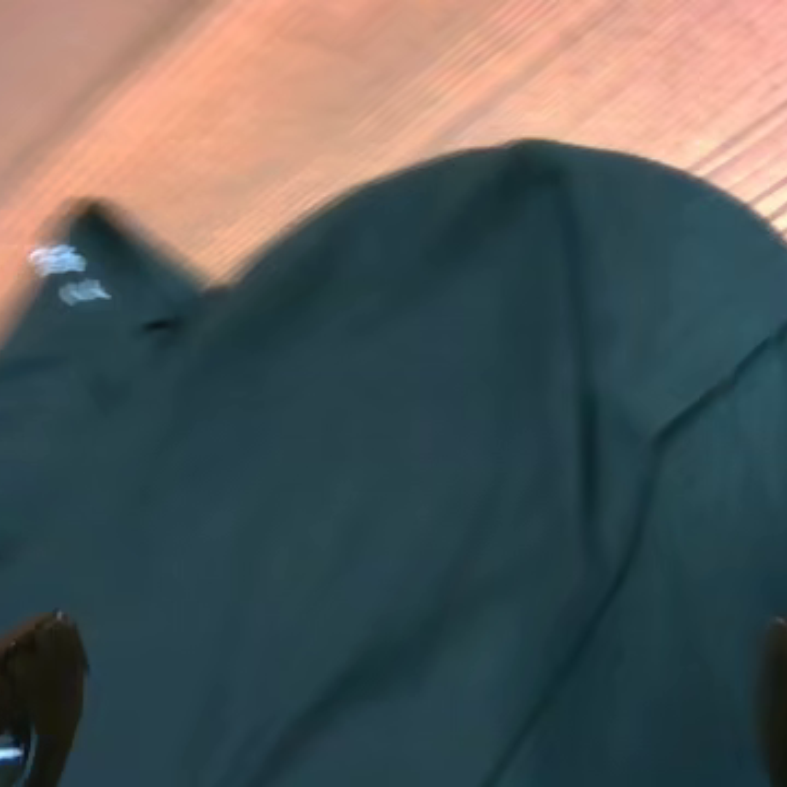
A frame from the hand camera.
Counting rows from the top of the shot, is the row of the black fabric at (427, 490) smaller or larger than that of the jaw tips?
smaller
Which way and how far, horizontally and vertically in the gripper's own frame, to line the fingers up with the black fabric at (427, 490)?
right: 0.5 cm; down: 9.8 cm
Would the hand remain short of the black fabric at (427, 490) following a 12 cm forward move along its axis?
yes
